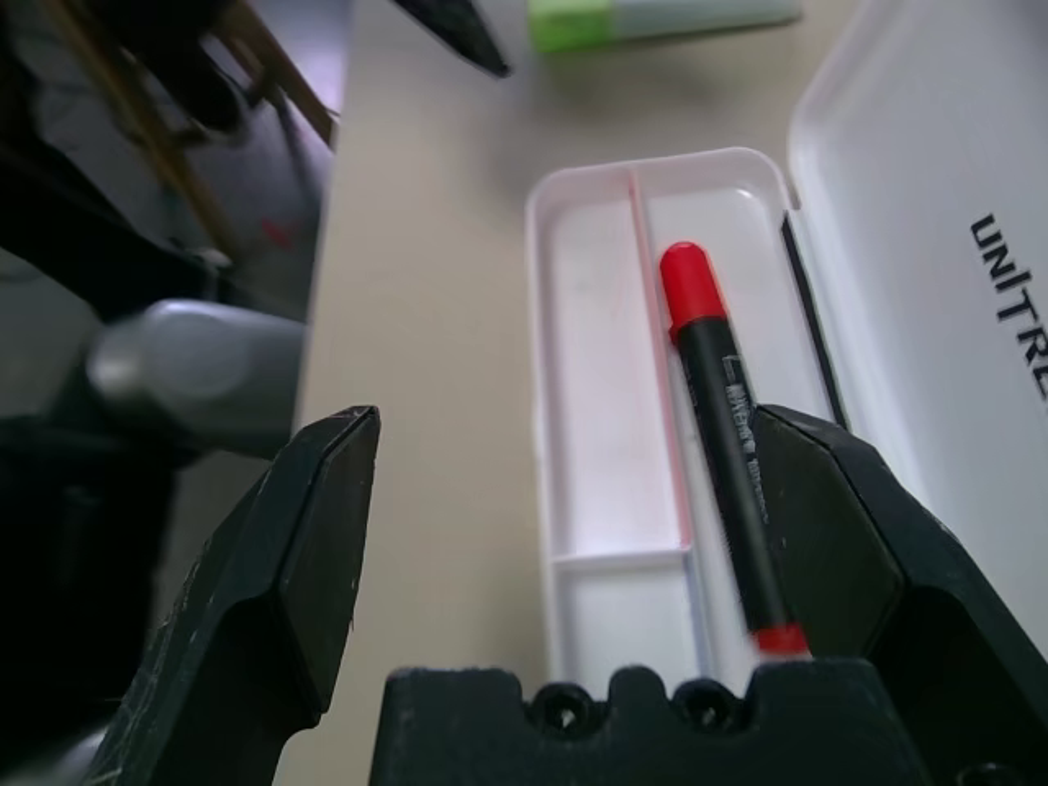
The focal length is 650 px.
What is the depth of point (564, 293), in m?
0.219
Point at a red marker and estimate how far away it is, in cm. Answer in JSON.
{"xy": [700, 331], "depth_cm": 18.9}
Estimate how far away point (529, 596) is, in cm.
17.9
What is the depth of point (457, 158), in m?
0.257
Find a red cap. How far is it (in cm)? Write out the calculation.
Position in the image: (693, 295)
Endpoints: (667, 294), (714, 279)
Apparent size = √((714 − 667)² + (294 − 279)²) = 49 px
Real size ≈ 1.5 cm
Depth = focal length × real size / apparent size = 650 × 1.5 / 49 = 19.9 cm
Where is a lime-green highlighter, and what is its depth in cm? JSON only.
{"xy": [587, 33], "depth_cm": 26.5}
